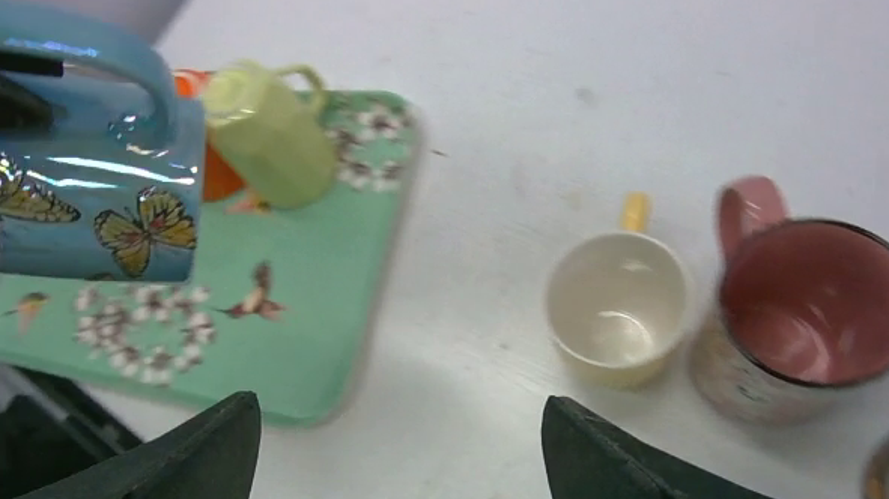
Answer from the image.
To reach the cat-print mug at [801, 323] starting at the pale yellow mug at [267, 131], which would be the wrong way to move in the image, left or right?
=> left
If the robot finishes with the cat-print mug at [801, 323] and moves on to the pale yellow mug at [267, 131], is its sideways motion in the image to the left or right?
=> left
